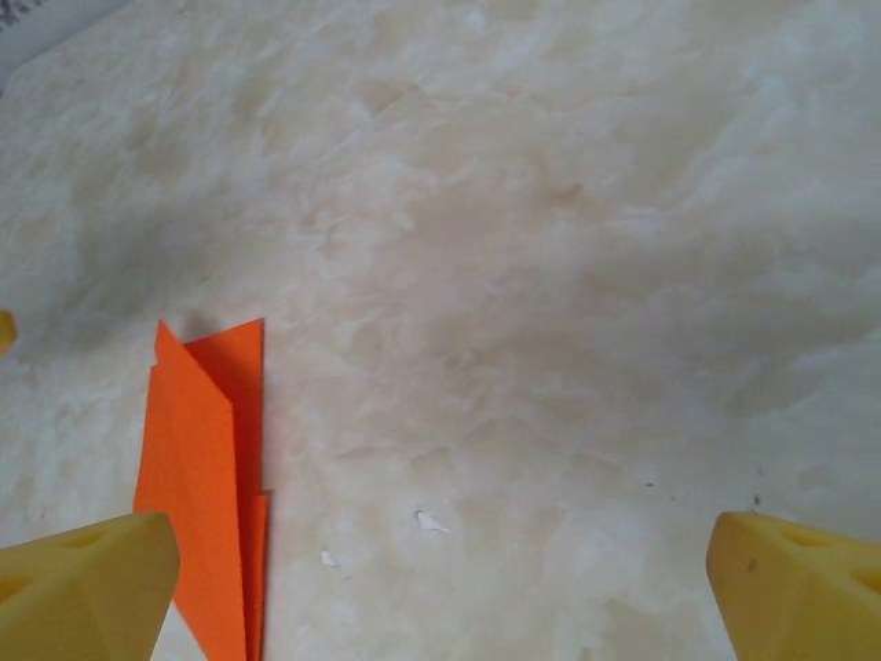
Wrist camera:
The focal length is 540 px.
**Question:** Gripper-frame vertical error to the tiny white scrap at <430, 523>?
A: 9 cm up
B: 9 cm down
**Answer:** B

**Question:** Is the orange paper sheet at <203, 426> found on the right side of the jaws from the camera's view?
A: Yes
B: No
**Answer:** B

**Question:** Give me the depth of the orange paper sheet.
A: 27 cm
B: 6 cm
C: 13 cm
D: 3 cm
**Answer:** A

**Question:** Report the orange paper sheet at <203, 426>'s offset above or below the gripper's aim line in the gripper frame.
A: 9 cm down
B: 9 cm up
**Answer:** A

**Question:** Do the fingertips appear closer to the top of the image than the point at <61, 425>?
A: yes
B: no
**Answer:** B

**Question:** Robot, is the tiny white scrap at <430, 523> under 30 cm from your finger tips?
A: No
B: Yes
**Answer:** B

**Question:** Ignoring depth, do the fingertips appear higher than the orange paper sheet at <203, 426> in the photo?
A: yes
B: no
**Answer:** B

